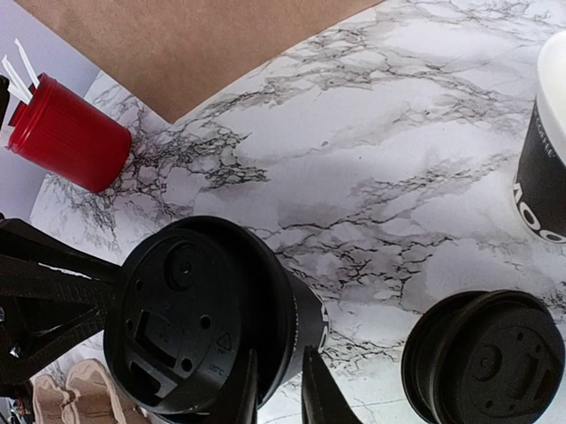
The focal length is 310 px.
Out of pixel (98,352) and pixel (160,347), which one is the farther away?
pixel (98,352)

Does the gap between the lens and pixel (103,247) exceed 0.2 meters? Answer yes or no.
yes

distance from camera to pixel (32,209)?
0.468 meters

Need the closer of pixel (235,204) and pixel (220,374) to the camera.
pixel (220,374)

